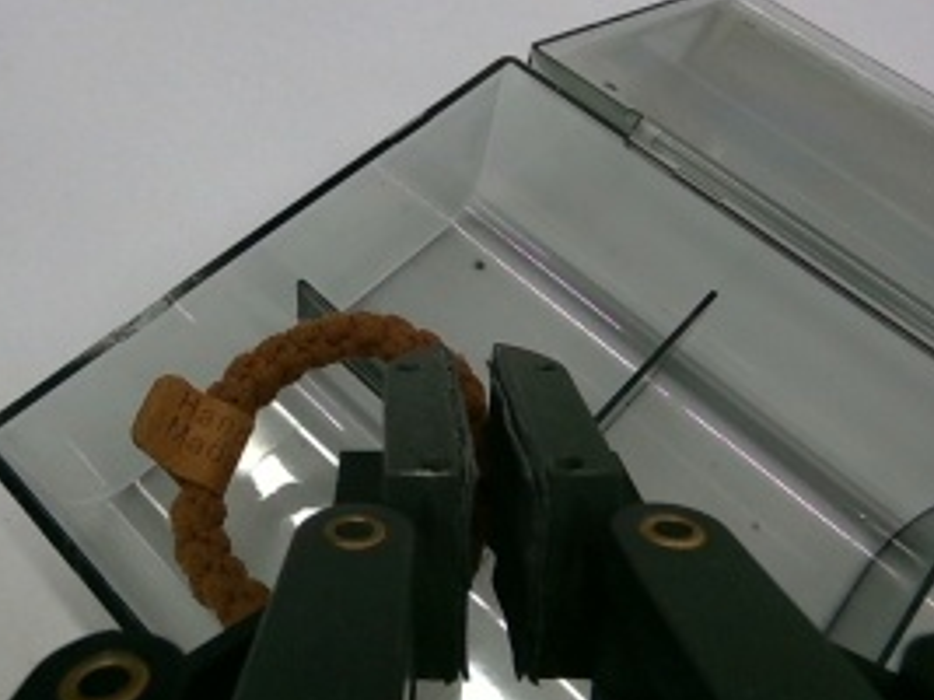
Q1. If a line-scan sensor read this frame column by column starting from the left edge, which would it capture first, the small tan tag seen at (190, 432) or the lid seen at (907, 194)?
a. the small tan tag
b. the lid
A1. a

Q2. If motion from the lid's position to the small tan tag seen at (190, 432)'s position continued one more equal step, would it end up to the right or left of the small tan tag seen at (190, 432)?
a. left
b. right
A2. a

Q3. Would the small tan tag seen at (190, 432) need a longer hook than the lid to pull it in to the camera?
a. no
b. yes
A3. a

